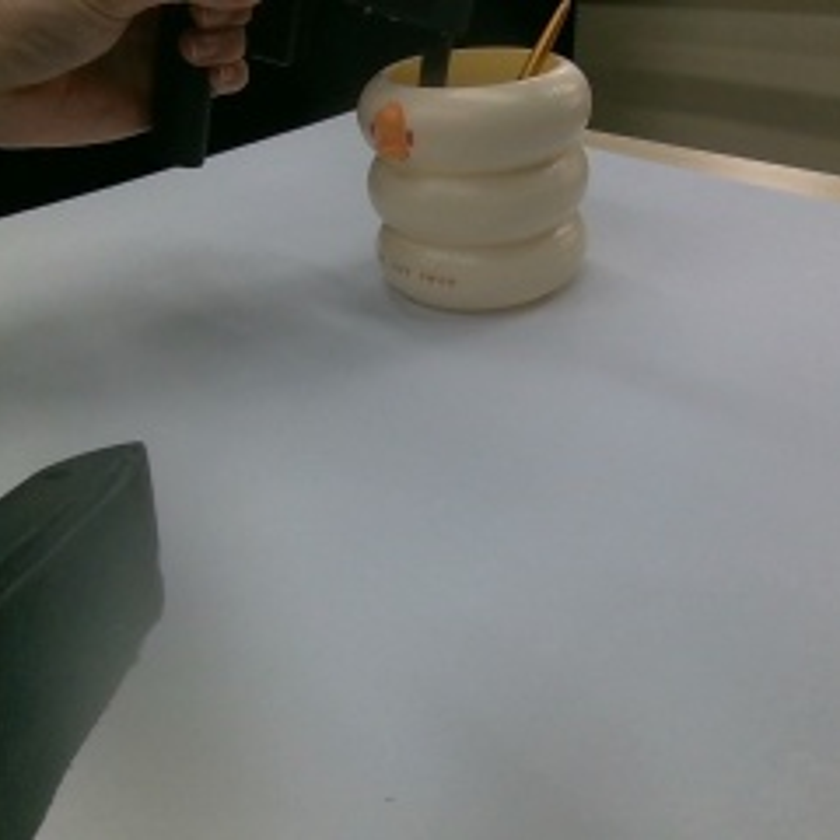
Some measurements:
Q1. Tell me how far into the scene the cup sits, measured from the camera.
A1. That's 315 mm.

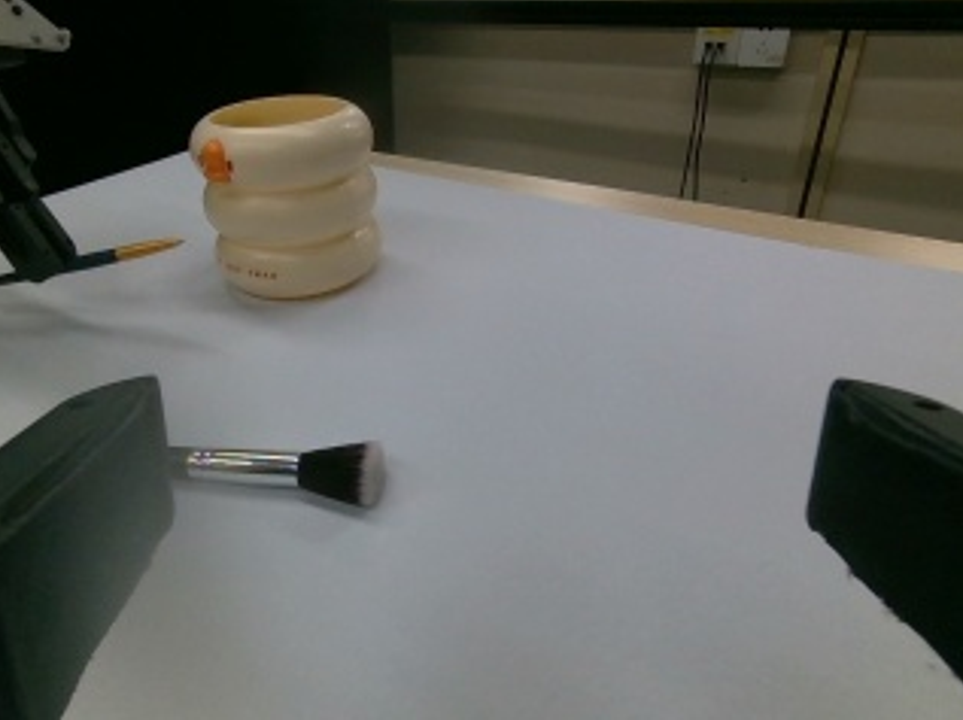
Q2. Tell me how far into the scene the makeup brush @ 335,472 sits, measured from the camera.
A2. That's 243 mm.

